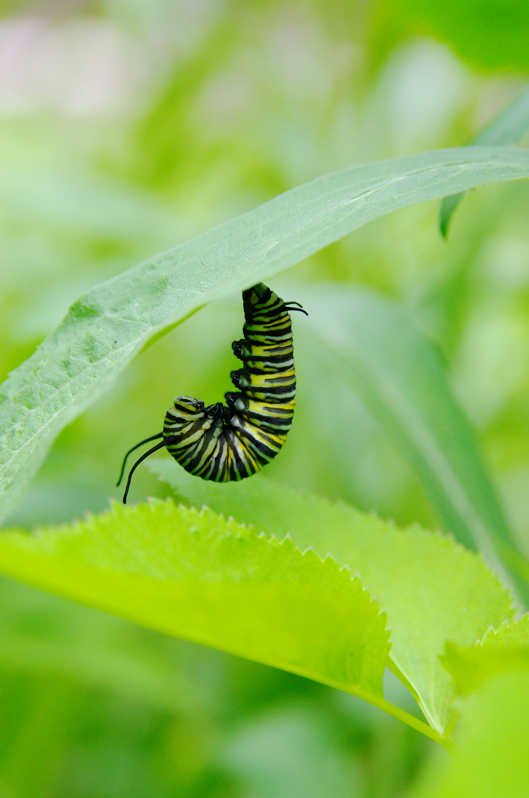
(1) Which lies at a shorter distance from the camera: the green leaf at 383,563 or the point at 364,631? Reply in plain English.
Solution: Between the green leaf at 383,563 and the point at 364,631, the one that comes first in depth is the point at 364,631.
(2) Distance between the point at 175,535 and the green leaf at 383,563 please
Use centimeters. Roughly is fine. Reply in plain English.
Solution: A string stretched from the point at 175,535 to the green leaf at 383,563 would measure 4 cm.
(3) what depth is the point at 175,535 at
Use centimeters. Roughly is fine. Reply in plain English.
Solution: The z-distance from the camera to the point at 175,535 is 12 cm.
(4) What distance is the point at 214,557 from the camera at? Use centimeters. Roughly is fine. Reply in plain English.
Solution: Measured from the camera, the point at 214,557 is 12 cm away.
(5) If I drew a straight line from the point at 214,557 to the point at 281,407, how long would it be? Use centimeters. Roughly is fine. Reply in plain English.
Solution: Measured in 3D, the distance from the point at 214,557 to the point at 281,407 is 10 cm.
